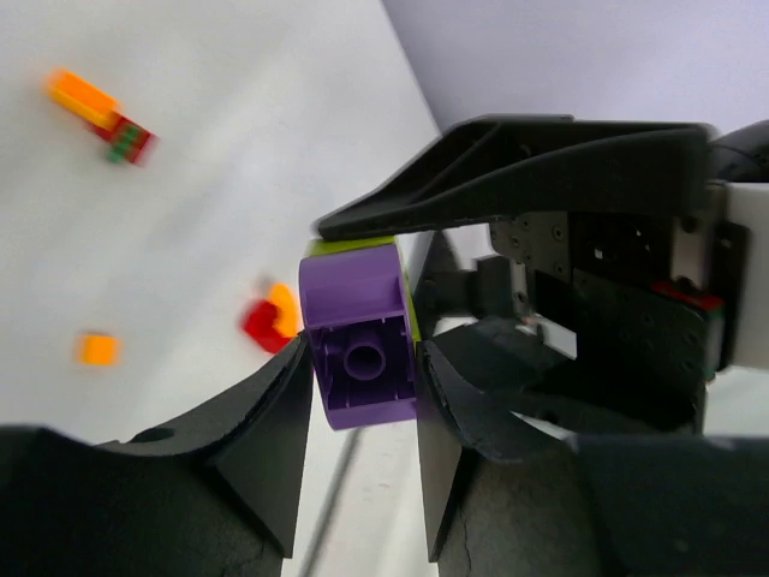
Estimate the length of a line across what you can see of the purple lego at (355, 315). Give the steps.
Physical size ~ 5.6 cm
Edges: (346, 253), (373, 423)
Size in pixels = sqrt((373 - 346)**2 + (423 - 253)**2) = 172 px
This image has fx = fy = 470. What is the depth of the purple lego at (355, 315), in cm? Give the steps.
Distance = focal length * physical size / size in pixels = 470 * 5.6 / 172 = 15.3 cm
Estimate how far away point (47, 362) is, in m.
0.250
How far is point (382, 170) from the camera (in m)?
0.559
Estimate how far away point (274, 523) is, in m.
0.094
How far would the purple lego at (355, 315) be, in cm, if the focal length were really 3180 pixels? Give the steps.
Distance = focal length * physical size / size in pixels = 3180 * 5.6 / 172 = 103.5 cm
